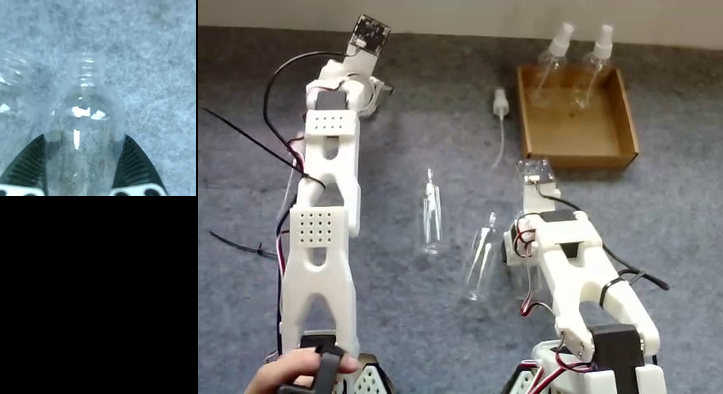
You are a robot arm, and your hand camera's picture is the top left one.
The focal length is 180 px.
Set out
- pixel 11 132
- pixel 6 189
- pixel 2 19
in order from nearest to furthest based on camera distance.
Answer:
1. pixel 6 189
2. pixel 2 19
3. pixel 11 132

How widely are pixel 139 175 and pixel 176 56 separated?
6.6 centimetres

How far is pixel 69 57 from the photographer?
0.104 m

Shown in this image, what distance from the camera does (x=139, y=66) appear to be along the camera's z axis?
106mm

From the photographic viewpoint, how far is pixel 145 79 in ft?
0.354

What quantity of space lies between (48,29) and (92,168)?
0.282 feet

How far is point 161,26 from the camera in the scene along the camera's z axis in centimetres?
10.0

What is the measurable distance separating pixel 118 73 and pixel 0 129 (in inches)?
3.25

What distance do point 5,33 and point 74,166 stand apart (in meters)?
0.087

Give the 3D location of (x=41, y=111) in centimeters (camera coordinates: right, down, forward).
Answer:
(-3.5, 0.8, 11.2)

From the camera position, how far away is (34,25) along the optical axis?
9.8 centimetres

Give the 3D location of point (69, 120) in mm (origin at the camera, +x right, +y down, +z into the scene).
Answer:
(-17, 13, 107)

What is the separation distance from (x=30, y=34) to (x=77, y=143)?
0.068 metres

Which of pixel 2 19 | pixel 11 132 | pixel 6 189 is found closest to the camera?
pixel 6 189

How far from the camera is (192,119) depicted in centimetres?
11.5

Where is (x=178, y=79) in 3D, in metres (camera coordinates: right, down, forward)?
(0.046, -0.011, 0.108)

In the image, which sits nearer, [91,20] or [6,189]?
[6,189]

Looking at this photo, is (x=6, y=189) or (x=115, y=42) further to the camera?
(x=115, y=42)

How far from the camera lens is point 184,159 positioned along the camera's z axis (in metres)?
0.124

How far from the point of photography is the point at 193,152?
122 millimetres

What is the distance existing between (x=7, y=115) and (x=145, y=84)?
8.6 centimetres

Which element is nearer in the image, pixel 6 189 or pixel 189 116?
pixel 6 189

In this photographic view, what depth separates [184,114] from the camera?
0.114 m
